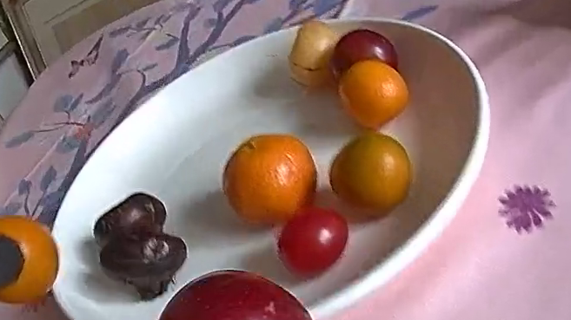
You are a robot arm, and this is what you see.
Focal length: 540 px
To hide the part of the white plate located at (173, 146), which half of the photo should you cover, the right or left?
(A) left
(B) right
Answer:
(A)
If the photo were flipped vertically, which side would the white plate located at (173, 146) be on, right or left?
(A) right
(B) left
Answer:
(B)
